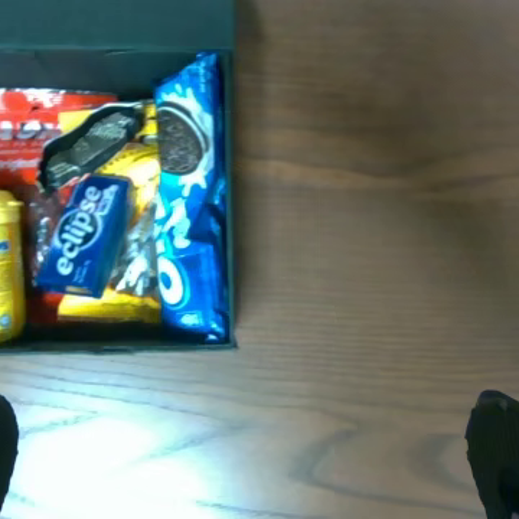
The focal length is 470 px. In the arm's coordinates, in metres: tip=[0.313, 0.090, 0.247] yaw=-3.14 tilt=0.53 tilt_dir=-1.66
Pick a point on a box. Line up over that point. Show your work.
Box: pixel (100, 45)
Going straight down, the gripper lands at: (222, 348)
Offset right in the picture ≈ -0.074 m
Offset up in the picture ≈ 0.177 m
Picture right, in the arm's axes = (cos(yaw), sin(yaw)) = (cos(-3.14), sin(-3.14)) = (-1.000, -0.002)
Picture up, in the arm's axes = (-sin(yaw), cos(yaw)) = (0.002, -1.000)
Move = offset right × picture right + offset up × picture up = -0.074 × (-1.000, -0.002) + 0.177 × (0.002, -1.000) = (0.074, -0.177) m
Goal = tip + move = (0.313, 0.090) + (0.074, -0.177) = (0.387, -0.087) m
Length of the move = √(0.074² + (-0.177)²) = 0.192 m
Lined up before the move (within 0.02 m)? 0.192 ≥ 0.02, so no
